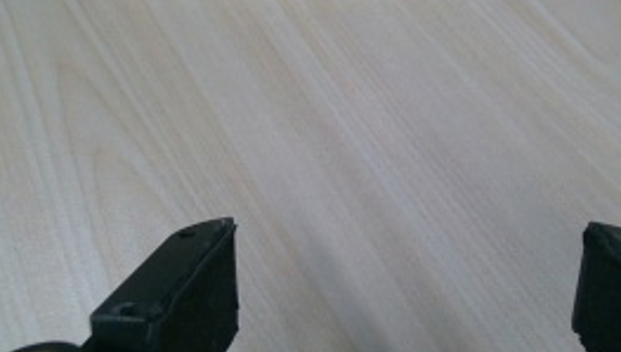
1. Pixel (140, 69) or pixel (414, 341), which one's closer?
pixel (414, 341)
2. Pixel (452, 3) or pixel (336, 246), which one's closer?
pixel (336, 246)
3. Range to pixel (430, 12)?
roughly 19.0 cm
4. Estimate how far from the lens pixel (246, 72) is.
roughly 18.5 cm
